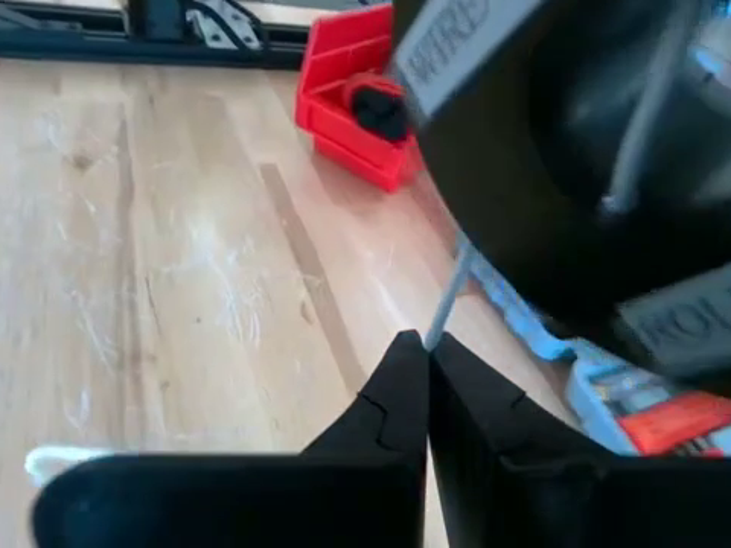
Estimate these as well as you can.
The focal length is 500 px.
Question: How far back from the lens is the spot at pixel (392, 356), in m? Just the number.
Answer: 0.089

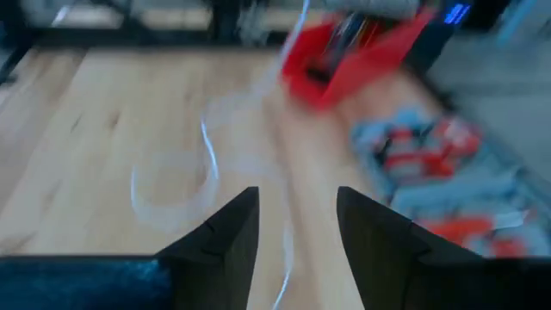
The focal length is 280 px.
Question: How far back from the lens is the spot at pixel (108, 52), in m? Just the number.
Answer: 0.508

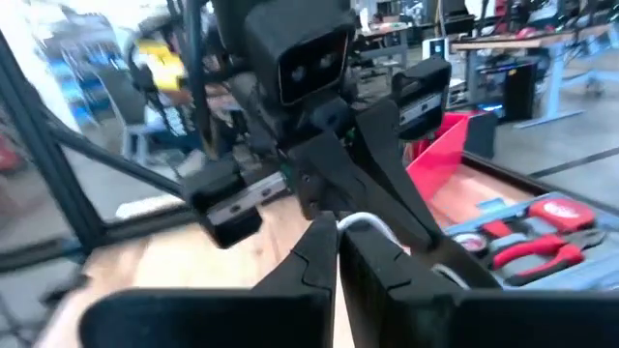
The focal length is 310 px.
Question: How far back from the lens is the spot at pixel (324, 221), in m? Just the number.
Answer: 0.093

